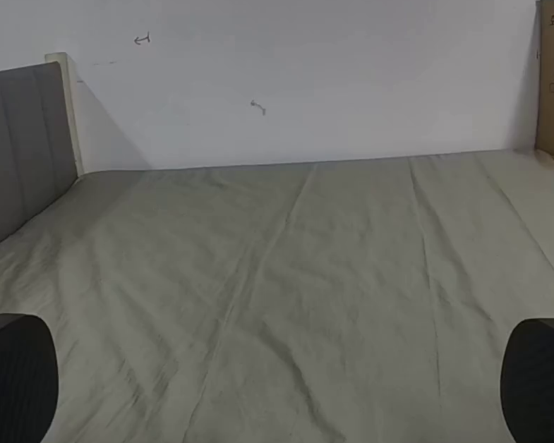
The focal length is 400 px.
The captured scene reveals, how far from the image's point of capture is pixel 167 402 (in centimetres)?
41.1

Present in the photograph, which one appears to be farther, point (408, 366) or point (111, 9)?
point (111, 9)

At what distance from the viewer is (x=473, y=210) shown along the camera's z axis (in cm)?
77.7

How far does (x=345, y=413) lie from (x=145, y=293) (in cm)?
34.9

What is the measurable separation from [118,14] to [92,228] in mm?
649

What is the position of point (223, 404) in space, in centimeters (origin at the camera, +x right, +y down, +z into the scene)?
(-5.6, 20.0, 40.9)

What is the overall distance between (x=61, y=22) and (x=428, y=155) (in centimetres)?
120.5

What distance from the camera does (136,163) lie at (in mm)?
1204

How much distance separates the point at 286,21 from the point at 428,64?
0.442m

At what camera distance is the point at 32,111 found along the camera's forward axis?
88.4cm

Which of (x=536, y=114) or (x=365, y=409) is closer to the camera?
(x=365, y=409)

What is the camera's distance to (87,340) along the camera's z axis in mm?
496

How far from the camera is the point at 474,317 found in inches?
19.42

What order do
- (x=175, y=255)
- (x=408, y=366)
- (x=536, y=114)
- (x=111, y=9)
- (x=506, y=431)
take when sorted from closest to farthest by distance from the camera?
(x=506, y=431) < (x=408, y=366) < (x=175, y=255) < (x=111, y=9) < (x=536, y=114)

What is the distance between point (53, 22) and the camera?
1009mm

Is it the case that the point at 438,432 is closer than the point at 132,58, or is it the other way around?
the point at 438,432

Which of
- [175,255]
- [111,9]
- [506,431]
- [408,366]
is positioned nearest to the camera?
[506,431]

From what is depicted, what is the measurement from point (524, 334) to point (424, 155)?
3.739 feet

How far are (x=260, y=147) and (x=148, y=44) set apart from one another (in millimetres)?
454

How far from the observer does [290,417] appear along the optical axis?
0.391m

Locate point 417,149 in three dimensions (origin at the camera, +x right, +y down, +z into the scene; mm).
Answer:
(435, -211, 1177)

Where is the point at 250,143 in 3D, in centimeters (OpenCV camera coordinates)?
(-8.0, -23.0, 117.3)

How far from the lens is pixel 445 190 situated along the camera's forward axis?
0.887 m
